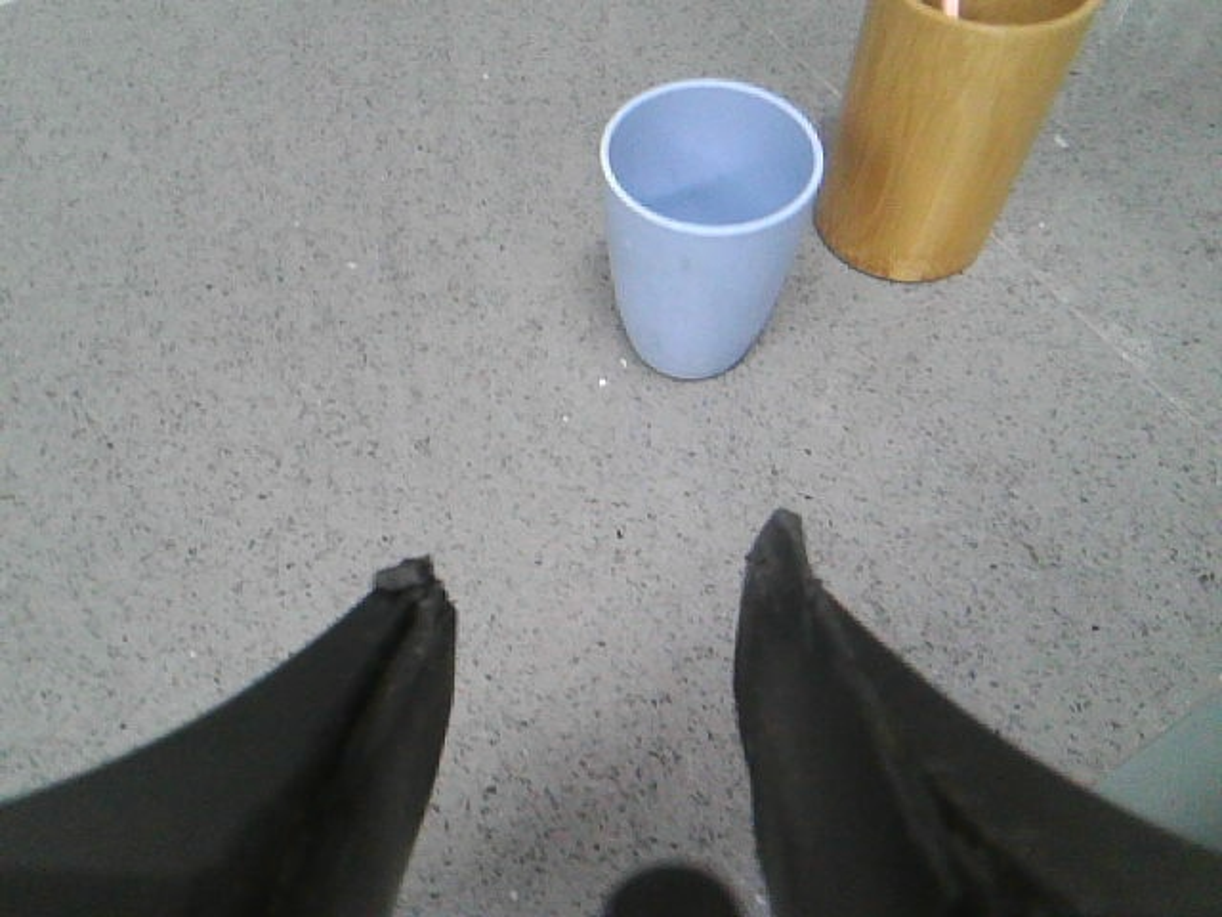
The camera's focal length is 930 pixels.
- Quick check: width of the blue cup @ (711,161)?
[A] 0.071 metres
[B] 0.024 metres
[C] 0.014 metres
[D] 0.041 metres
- A
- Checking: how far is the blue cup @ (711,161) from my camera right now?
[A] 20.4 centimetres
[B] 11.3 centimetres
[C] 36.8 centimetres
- C
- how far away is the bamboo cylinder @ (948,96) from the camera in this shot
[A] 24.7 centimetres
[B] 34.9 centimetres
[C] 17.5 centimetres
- B
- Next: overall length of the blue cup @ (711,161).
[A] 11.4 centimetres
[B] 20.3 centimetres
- A
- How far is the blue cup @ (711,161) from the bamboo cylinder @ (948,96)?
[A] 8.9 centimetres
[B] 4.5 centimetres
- A
